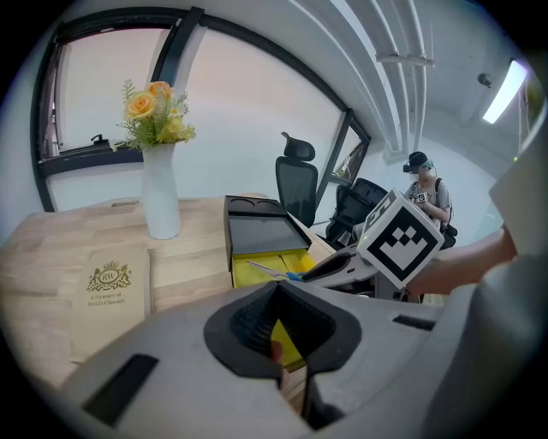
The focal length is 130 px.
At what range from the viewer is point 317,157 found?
1.402m

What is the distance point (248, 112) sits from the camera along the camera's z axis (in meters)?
0.767

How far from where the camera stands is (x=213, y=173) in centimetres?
86.1

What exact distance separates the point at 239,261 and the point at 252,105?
1025 mm

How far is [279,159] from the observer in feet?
2.246

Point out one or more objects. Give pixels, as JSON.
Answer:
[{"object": "scissors", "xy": [287, 274]}, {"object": "yellow wall", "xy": [285, 342]}]

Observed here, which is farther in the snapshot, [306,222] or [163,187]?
[306,222]

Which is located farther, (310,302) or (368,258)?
(368,258)

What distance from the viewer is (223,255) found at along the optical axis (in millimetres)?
307

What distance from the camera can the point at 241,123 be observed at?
78.1 cm

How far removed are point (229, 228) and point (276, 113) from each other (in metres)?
1.062

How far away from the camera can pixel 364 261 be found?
129 millimetres

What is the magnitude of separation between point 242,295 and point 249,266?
0.230m

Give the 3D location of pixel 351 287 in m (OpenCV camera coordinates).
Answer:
(0.093, 0.085, 0.134)

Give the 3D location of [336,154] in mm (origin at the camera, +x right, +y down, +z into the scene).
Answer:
(764, -803, 1442)

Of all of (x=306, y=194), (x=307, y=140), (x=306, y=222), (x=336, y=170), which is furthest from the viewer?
(x=336, y=170)

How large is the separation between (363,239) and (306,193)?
0.900 meters

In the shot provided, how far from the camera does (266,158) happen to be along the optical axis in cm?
105.4
